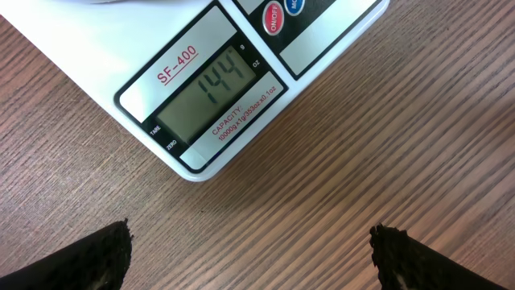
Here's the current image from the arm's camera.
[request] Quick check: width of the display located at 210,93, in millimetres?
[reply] Looks like 19 millimetres.
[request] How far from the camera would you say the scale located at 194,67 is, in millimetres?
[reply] The depth is 125 millimetres.
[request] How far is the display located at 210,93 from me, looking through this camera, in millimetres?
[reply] Roughly 130 millimetres.
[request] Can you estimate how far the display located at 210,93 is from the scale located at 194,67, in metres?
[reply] Best guess: 0.014 metres.
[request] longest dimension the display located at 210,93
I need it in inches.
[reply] About 2.0 inches.
